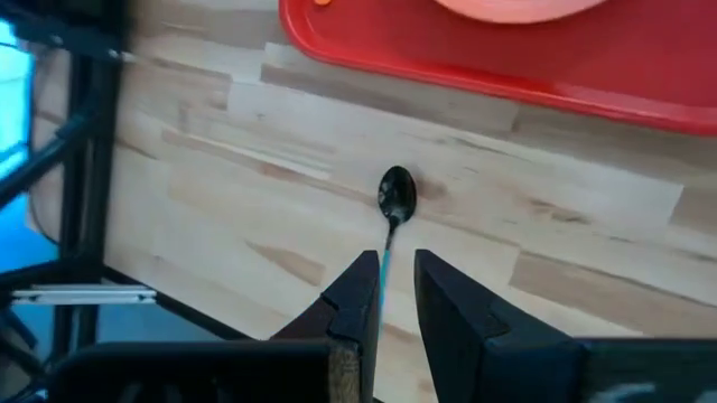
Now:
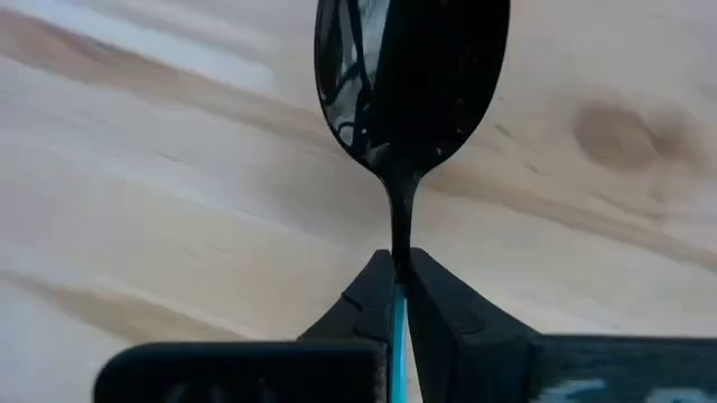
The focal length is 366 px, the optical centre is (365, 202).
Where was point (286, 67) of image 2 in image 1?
[333, 172]
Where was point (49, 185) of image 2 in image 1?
[261, 211]
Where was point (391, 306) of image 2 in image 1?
on the gripper
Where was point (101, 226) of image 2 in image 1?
[275, 225]
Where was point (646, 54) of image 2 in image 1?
[432, 165]
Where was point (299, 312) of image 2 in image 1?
[338, 254]
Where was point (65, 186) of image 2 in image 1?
[266, 211]
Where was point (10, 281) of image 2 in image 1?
[243, 246]
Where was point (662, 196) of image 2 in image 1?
[447, 207]
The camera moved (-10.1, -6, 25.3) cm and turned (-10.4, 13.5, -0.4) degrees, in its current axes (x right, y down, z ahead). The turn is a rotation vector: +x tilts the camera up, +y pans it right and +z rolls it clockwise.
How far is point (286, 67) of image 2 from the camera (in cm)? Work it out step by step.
In image 1: (333, 172)
Lens distortion: small
Corrected for the turn = (333, 172) rotated by (10.4, -13.5, 0.4) degrees = (240, 99)
Parallax in x = 240 − 286 = -46 px
Pixels from centre = 240 − 365 = -125 px
Depth = (focal length × move right − pixels from centre × move ahead) / parallax = (366 × (-10.1) − (-125) × 25.3) / (-46) = (-3696.6 − (-3162.5)) / (-46) = -534.1 / (-46) = 11.6 cm
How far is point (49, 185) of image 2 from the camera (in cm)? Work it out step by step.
In image 1: (261, 211)
Lens distortion: small
Corrected for the turn = (261, 211) rotated by (10.4, -13.5, 0.4) degrees = (157, 140)
Parallax in x = 157 − 49 = 108 px
Pixels from centre = 157 − 365 = -208 px
Depth = (focal length × move right − pixels from centre × move ahead) / parallax = (366 × (-10.1) − (-208) × 25.3) / 108 = (-3696.6 − (-5262.4)) / 108 = 1565.8 / 108 = 14.5 cm
